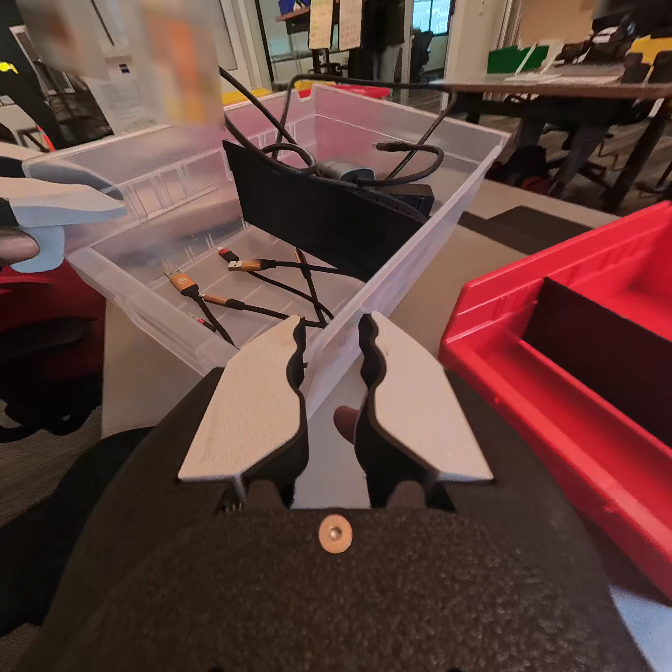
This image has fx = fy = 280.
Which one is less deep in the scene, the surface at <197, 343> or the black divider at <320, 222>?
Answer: That's the surface at <197, 343>.
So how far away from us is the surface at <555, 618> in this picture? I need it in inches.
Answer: That's 1.6 inches.
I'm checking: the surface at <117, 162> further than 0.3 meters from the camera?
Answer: No
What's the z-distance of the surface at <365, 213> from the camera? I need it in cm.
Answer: That's 19.7 centimeters.
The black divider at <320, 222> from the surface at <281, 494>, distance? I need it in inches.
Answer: It comes to 8.3 inches.
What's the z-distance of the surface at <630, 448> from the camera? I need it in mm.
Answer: Looks like 216 millimeters.
